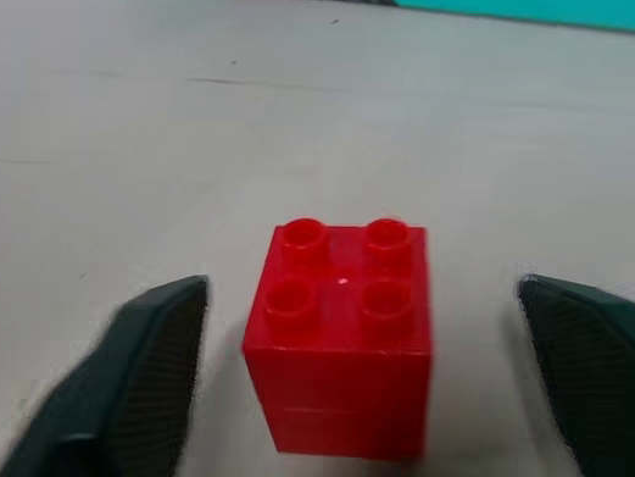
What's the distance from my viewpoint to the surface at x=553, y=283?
That's 0.091 metres.
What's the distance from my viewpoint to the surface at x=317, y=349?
That's 0.078 metres.
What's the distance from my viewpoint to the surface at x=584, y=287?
That's 0.086 metres.
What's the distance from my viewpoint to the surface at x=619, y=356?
That's 0.068 metres.
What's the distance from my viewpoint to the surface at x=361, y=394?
That's 0.086 metres.
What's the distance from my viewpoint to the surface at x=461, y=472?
That's 0.098 metres.
